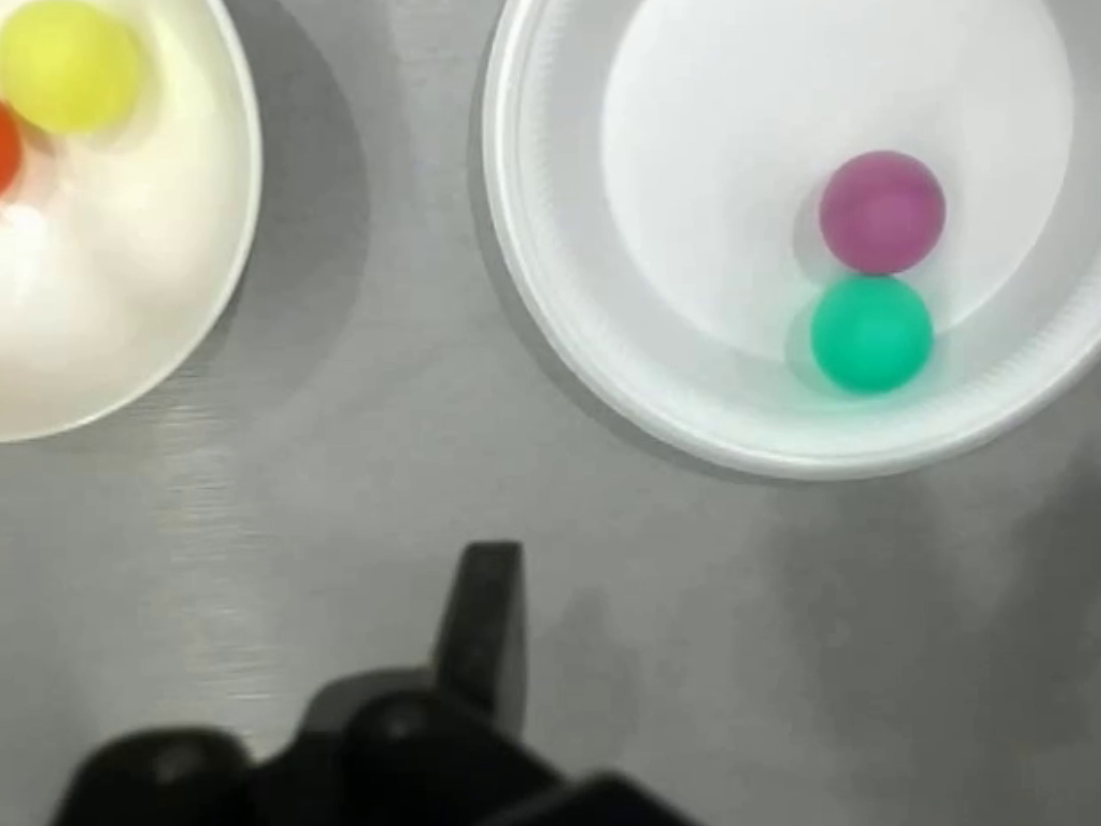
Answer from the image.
Would a small pan to the left move the purple ball at x=875, y=207 closer to the edge of the picture? Answer: Yes
A scanner reads this picture one horizontal line at a time, beginning with the top line. Which of the yellow ball at x=70, y=61 or the green ball at x=868, y=323 does it reach first? Answer: The yellow ball
If motion from the yellow ball at x=70, y=61's position to the green ball at x=868, y=323's position continued one more equal step, would it end up to the right or left of the green ball at x=868, y=323? Answer: Right
After applying np.flipud to the image, which would appear lower, the yellow ball at x=70, y=61 or the green ball at x=868, y=323? Answer: The yellow ball
If a cloth were dragged sideways across the view toward the left, which would be the final one it met, the purple ball at x=875, y=207 or the yellow ball at x=70, y=61? Answer: The yellow ball
If this image were projected onto a see-through screen, is the green ball at x=868, y=323 on the left or right for viewers behind the screen? Answer: Left
